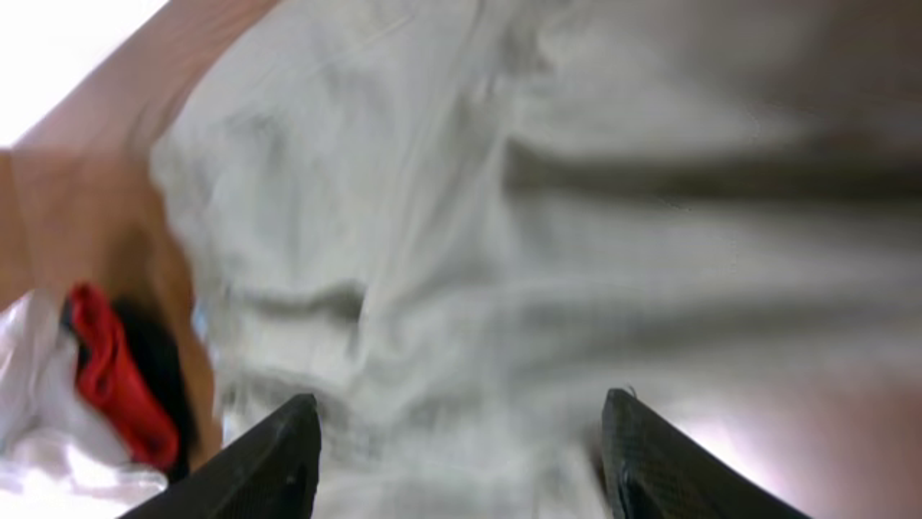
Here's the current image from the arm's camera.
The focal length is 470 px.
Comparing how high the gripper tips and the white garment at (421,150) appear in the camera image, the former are lower.
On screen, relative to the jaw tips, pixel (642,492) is lower.
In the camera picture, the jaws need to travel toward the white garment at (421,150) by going up.
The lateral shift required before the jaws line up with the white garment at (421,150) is 2.0 centimeters to the left.
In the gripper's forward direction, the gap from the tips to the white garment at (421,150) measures 17.4 centimeters.
